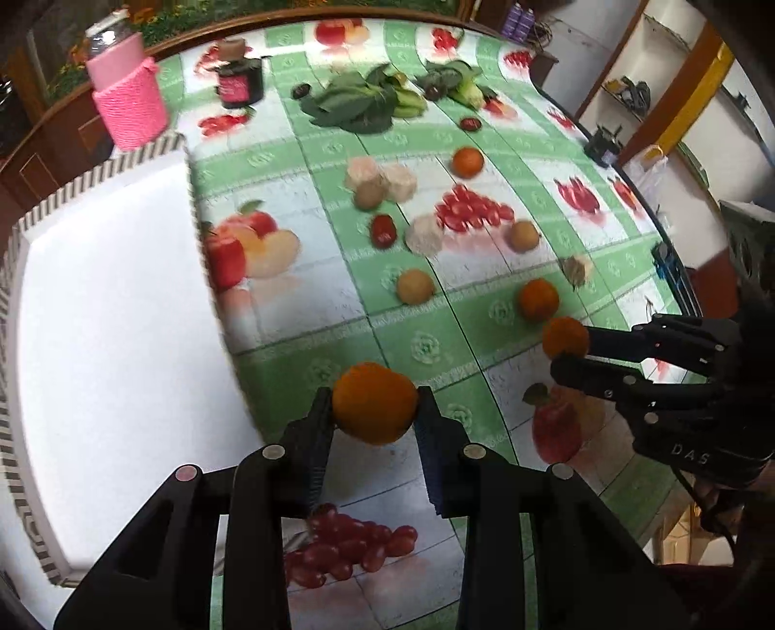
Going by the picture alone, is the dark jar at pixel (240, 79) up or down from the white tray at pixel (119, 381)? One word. Up.
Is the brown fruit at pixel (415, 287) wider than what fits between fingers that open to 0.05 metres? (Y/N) N.
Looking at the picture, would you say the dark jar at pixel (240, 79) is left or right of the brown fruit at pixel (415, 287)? Left.
